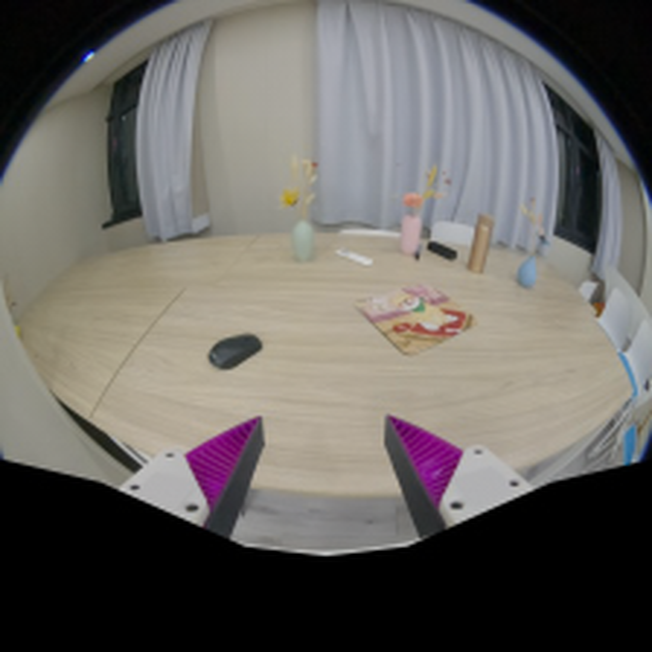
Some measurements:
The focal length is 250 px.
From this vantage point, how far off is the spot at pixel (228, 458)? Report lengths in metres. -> Somewhere near 0.105 metres.
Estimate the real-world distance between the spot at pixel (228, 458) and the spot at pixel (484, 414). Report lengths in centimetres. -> Roughly 41.3 centimetres in a straight line.
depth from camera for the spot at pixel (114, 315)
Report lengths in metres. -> About 0.571 metres.
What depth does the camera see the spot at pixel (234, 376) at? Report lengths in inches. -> Approximately 16.8 inches.
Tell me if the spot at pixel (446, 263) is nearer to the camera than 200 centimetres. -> yes
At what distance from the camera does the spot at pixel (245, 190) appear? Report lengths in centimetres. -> 129.8 centimetres from the camera.
